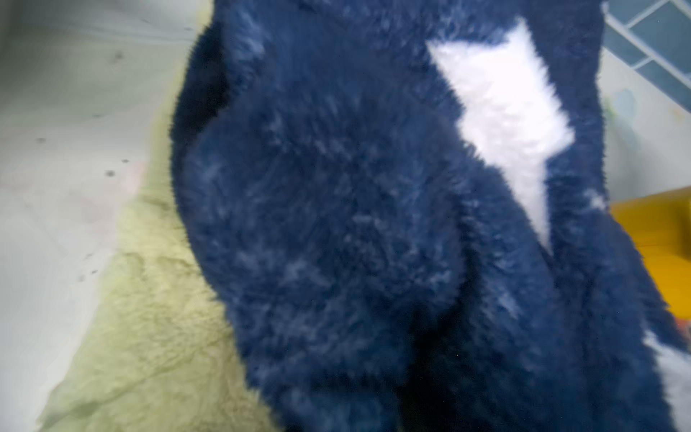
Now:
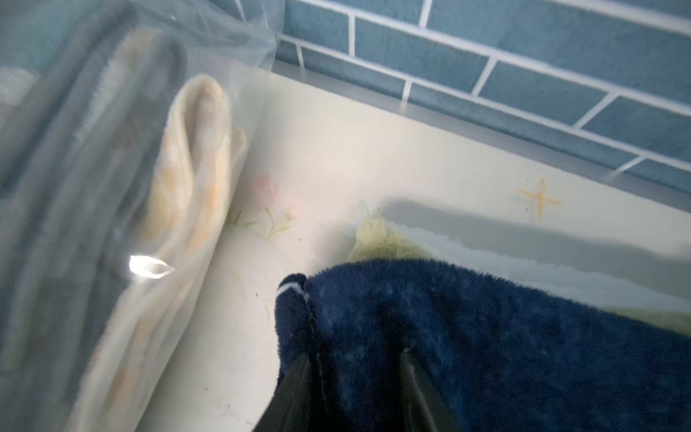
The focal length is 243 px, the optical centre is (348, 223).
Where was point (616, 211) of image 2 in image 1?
out of view
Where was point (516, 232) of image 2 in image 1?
out of view
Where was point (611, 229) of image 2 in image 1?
out of view
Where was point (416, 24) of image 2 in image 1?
out of view
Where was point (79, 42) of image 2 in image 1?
out of view
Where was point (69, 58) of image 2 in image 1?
out of view
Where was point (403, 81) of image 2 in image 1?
out of view
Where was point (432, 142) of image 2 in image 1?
out of view
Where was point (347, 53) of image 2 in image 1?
out of view
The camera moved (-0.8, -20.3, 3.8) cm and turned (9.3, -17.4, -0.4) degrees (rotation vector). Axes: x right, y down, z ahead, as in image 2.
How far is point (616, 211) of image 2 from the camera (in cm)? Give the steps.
Same point in image 1: out of view, so can't triangulate
Depth by eye: about 21.0 cm
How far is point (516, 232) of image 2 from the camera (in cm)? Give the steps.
Same point in image 1: out of view, so can't triangulate
Depth by eye: about 19.9 cm
